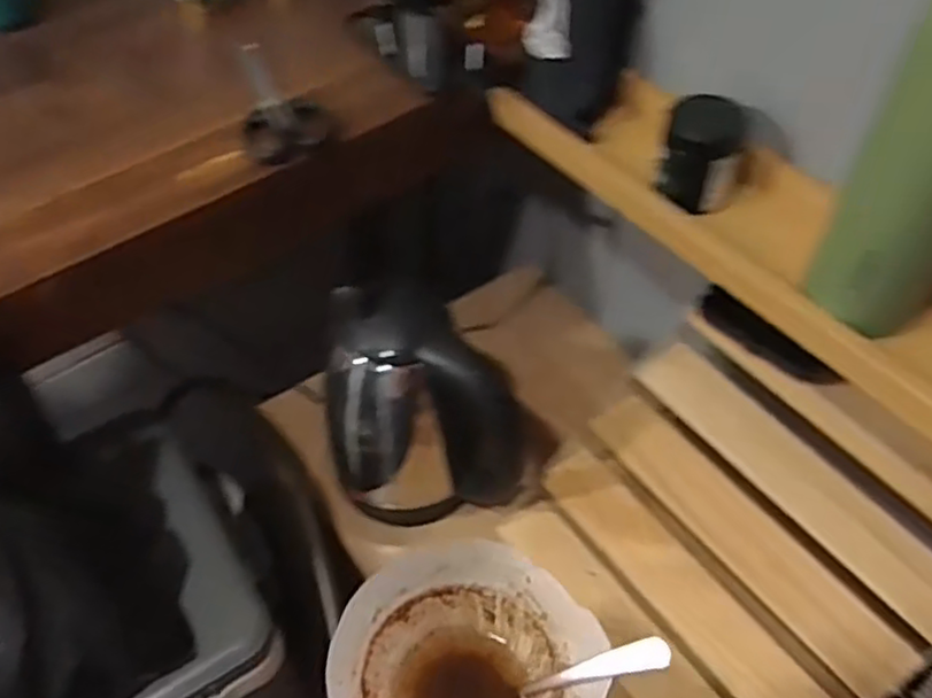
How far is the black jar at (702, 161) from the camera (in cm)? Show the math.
Opposite edges: (714, 94), (690, 214)
True size ≈ 9.2 cm
Size in pixels = √((714 - 690)² + (214 - 94)²) = 122 px
Focal length ≈ 780 px
Distance = focal length · true size / size in pixels = 780 · 9.2 / 122 = 58.8 cm
